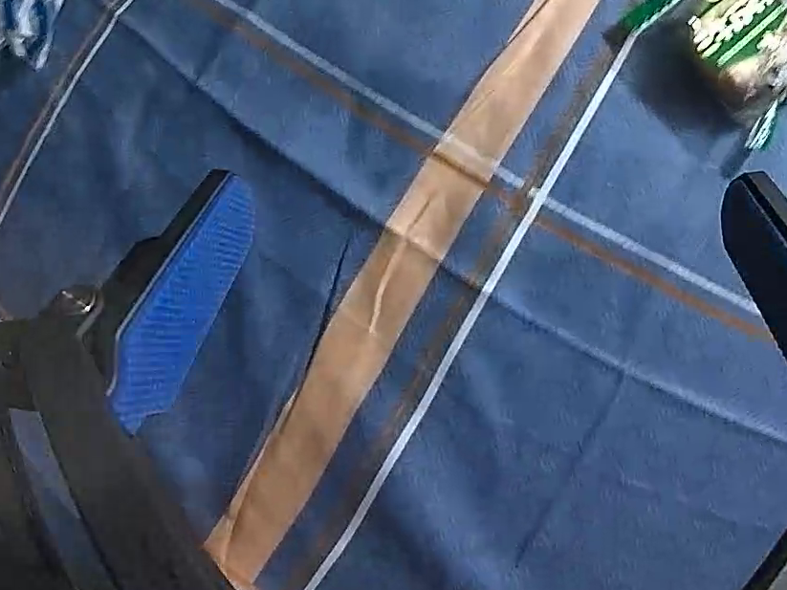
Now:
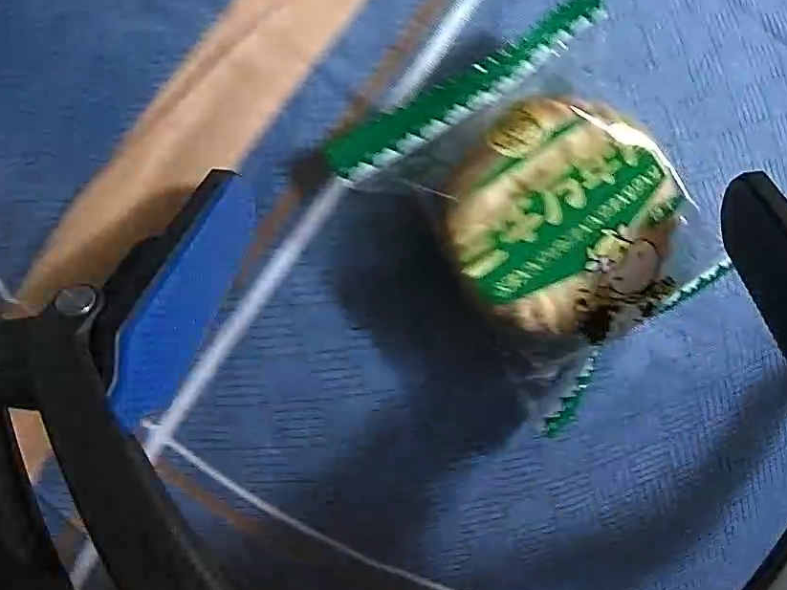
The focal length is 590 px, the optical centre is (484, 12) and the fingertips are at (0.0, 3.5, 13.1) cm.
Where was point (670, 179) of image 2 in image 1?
out of view
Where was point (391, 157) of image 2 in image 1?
[656, 17]
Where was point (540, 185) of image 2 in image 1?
[728, 12]
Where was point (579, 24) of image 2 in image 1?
out of view
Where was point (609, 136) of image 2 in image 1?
out of view
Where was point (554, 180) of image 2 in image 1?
[734, 10]
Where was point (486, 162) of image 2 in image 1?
[701, 5]
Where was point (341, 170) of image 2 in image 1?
[633, 29]
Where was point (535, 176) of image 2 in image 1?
[725, 9]
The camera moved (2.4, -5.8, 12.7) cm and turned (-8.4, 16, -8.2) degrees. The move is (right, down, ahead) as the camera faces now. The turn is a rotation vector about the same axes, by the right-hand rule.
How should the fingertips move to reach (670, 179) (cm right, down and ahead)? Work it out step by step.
Same point in image 1: out of view, so can't triangulate
Depth ~ 11.8 cm
Right of the camera ~ 4.0 cm
Down from the camera ~ 3.6 cm
Offset = (right, down, depth) - fingertips = (4.0, 3.6, 11.8) - (0.0, 3.5, 13.1) = (4.0, 0.1, -1.3) cm
Between the fingers? maybe
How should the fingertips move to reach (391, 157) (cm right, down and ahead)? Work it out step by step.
Same point in image 1: (656, 17)
Lens distortion: small
Corrected for the turn = (656, 17) rotated by (8.4, -16, 8.2) degrees = (491, -57)
Disparity in y = -57 - 157 = -214 px
Pixels from centre = -57 - 12 = -69 px
Depth = (focal length * move down - pixels from centre * move ahead) / disparity = (590 * (-5.8) - (-69) * 12.7) / (-214) = (-3422 - (-876.3)) / (-214) = -2545.7 / (-214) = 11.9 cm
Right of the camera = (x - centre x) * depth / focal length = (391 - 484) * 11.9 / 590 = -1.9 cm
Down from the camera = (y - centre y) * depth / focal length = (157 - 12) * 11.9 / 590 = 2.9 cm
Offset = (right, down, depth) - fingertips = (-1.9, 2.9, 11.9) - (0.0, 3.5, 13.1) = (-1.9, -0.6, -1.2) cm
Between the fingers? yes
